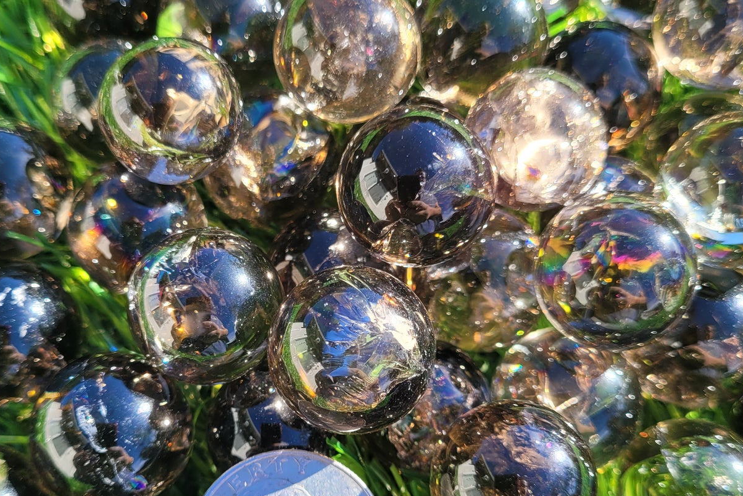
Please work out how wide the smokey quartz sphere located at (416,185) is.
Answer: 0.8 inches
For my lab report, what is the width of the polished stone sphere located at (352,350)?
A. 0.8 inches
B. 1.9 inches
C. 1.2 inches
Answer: A. 0.8 inches
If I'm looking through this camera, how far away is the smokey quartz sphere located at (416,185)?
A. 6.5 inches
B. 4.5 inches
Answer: B. 4.5 inches
